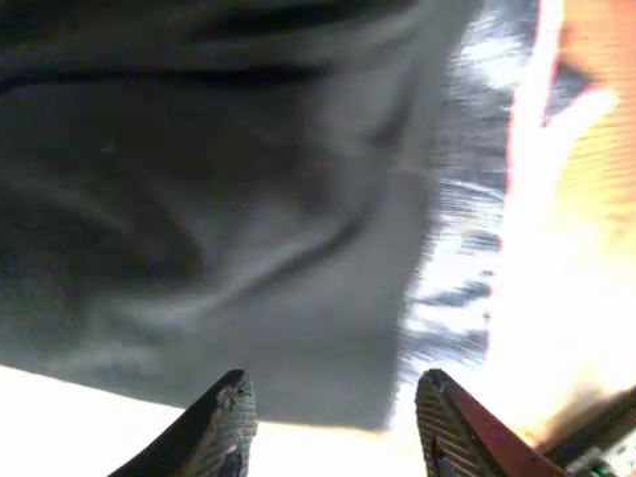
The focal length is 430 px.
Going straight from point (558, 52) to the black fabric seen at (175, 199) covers 20.5 centimetres.
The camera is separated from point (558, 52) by 21.7 centimetres.
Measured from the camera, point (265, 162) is 15.9 centimetres away.
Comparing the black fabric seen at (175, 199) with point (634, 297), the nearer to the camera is the black fabric seen at (175, 199).
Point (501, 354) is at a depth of 28.1 centimetres.
